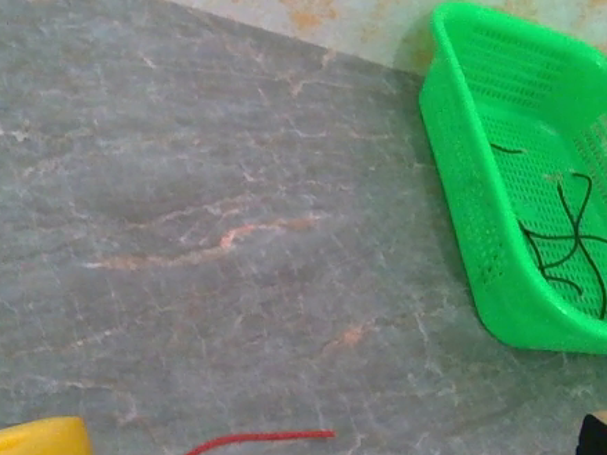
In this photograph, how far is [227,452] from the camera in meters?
0.312

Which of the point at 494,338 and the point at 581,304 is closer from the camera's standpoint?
the point at 494,338

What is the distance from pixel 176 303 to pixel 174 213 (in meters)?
0.073

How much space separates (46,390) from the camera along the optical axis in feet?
0.986

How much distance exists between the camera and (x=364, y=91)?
0.569 meters

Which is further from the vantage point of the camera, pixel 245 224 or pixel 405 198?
pixel 405 198

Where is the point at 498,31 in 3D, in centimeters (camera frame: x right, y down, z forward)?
(20.5, -20.6, 56.7)

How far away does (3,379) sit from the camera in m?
0.297

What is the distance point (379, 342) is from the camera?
1.288ft

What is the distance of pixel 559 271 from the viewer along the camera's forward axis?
49.7 centimetres

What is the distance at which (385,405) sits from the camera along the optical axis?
0.363 meters

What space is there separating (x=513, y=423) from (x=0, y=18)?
1.686 ft

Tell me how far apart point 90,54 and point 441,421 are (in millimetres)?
403

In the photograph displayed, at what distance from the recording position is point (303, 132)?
1.635 feet

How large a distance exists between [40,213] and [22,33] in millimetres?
182

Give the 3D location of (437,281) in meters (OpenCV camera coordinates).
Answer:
(0.112, 0.045, 0.447)

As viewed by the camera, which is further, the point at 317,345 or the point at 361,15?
the point at 361,15

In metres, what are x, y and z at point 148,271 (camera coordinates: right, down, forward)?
(-0.102, 0.029, 0.364)

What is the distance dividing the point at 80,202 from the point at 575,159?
0.527 meters

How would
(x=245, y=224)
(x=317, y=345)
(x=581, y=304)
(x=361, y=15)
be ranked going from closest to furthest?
(x=317, y=345), (x=245, y=224), (x=581, y=304), (x=361, y=15)

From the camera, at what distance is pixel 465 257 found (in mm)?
454

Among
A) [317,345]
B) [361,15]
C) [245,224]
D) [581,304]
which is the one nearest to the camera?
[317,345]

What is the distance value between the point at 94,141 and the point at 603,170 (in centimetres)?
51.5
